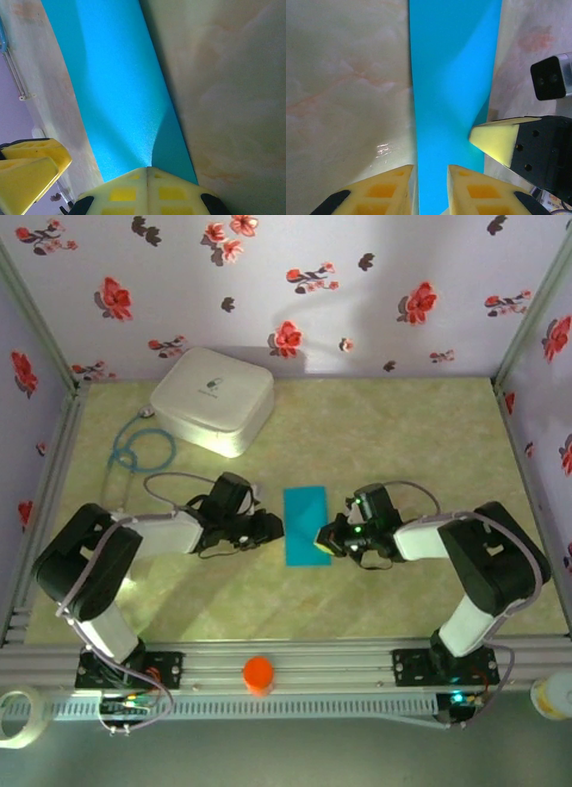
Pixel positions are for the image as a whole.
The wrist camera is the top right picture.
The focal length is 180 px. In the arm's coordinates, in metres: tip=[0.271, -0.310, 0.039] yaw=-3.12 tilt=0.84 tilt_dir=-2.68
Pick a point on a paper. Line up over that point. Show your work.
Paper: pixel (453, 89)
Going straight down, the gripper lands at: (402, 148)
Offset right in the image ≈ 0.047 m
Offset up in the image ≈ 0.036 m
Image right, in the arm's axes = (cos(yaw), sin(yaw)) = (cos(-3.12), sin(-3.12)) = (-1.000, -0.022)
Image up, in the arm's axes = (-sin(yaw), cos(yaw)) = (0.022, -1.000)
Move = offset right × image right + offset up × image up = 0.047 × (-1.000, -0.022) + 0.036 × (0.022, -1.000) = (-0.046, -0.037) m
Goal = tip + move = (0.271, -0.310) + (-0.046, -0.037) = (0.225, -0.347) m
Distance to move = √((-0.046)² + (-0.037)²) = 0.059 m
Lined up to begin with (within 0.02 m)? 0.059 ≥ 0.02, so no
